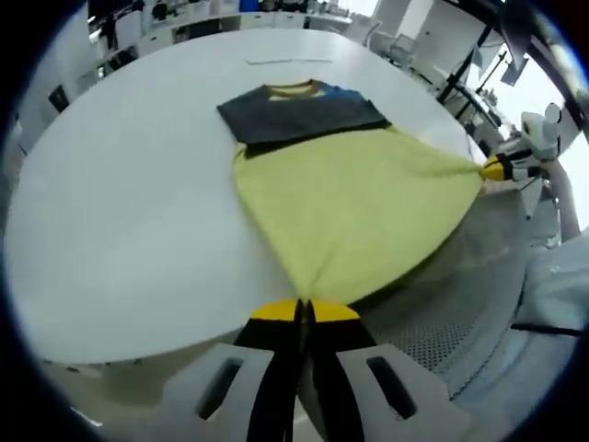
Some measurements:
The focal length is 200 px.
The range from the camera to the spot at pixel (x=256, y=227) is 22.6 cm.
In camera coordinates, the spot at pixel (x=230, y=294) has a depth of 18.9 cm.
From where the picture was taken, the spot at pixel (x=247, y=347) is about 6.2 cm away.
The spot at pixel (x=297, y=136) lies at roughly 27.8 cm from the camera.
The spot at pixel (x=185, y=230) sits 20.7 cm from the camera.
